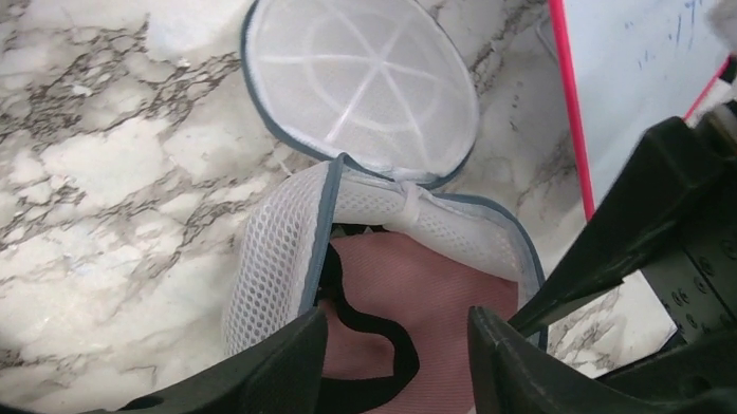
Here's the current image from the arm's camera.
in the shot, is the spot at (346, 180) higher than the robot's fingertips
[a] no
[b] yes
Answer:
[b] yes
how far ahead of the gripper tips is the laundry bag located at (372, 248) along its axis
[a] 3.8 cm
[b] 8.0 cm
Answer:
[b] 8.0 cm
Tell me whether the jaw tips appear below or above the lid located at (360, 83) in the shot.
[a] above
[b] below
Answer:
[b] below
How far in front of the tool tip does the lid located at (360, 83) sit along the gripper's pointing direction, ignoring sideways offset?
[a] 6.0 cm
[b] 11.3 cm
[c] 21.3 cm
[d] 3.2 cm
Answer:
[c] 21.3 cm
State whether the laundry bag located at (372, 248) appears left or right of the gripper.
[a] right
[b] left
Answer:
[b] left
